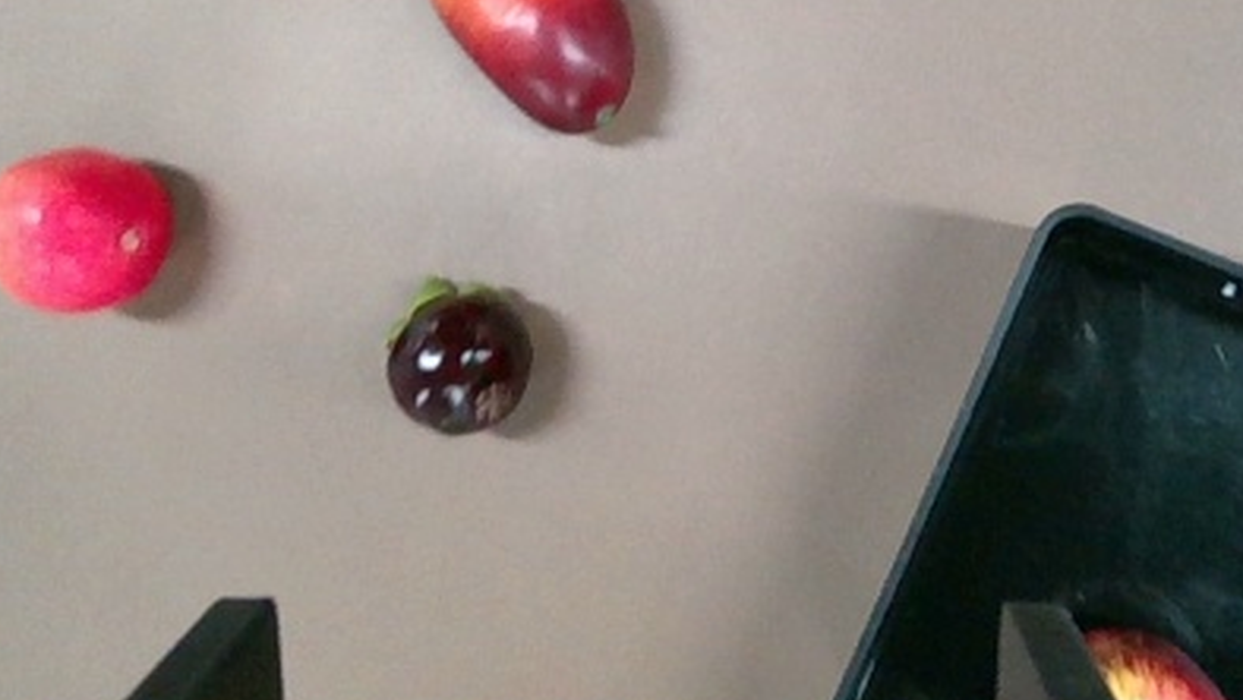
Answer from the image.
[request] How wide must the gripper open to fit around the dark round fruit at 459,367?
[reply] 5.8 cm
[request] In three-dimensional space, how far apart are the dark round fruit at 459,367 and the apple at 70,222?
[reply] 18.8 cm
